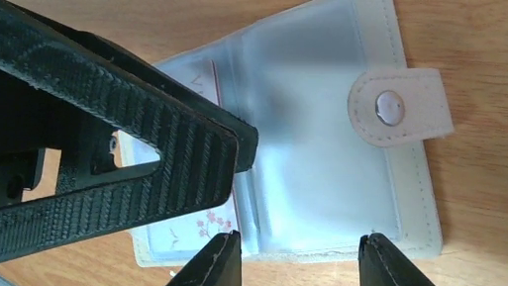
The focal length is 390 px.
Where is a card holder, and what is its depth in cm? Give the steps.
Pixel: (320, 130)
Edges: (286, 10), (294, 260)
Apparent size = √((294 - 286)² + (260 - 10)²) = 250 px
Real size ≈ 10.5 cm
Depth = focal length × real size / apparent size = 390 × 10.5 / 250 = 16.4 cm
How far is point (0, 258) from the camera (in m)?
0.071
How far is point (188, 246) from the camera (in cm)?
18.3
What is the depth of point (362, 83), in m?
0.108
